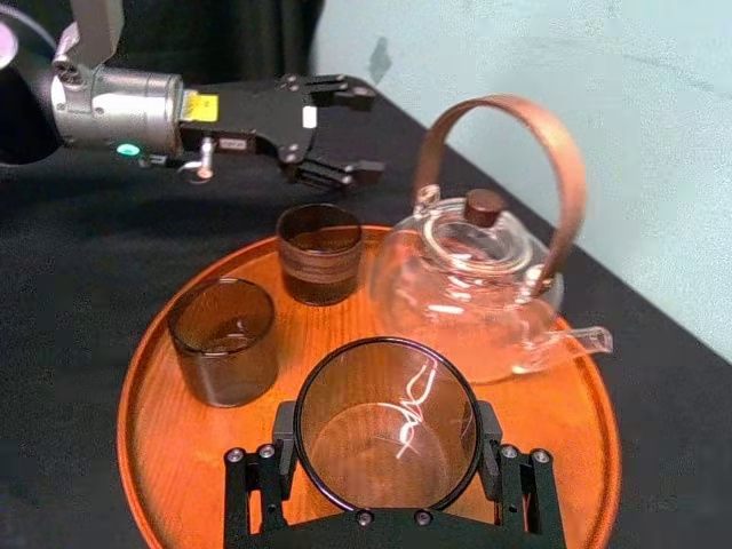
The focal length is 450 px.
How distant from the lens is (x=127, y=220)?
1.473 feet

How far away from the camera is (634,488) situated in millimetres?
286

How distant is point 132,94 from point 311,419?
257 millimetres

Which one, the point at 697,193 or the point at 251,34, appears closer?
the point at 697,193

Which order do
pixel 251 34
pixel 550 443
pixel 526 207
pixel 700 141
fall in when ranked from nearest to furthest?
pixel 550 443, pixel 700 141, pixel 526 207, pixel 251 34

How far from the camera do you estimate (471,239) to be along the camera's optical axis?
0.306 metres

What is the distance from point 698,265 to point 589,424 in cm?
18.9

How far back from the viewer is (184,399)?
301mm

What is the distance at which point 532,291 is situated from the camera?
11.11 inches

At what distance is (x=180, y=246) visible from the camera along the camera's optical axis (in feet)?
1.398

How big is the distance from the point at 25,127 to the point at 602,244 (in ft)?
1.657

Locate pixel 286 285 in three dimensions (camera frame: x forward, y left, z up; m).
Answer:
(0.379, 0.069, -0.003)

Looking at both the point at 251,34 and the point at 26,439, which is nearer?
the point at 26,439

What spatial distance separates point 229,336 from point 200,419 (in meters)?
0.070

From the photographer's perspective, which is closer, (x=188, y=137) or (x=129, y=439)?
(x=129, y=439)

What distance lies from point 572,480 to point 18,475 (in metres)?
0.334

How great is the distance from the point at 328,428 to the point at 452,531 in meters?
0.085

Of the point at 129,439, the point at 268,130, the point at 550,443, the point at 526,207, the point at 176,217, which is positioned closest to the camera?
the point at 129,439

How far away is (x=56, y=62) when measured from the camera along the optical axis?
27.7 cm

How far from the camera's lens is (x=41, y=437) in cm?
27.8

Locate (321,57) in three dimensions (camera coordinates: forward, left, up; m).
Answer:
(0.937, 0.097, 0.468)

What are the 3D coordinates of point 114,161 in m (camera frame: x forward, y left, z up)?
(0.529, 0.300, 0.142)

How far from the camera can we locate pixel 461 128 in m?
0.616
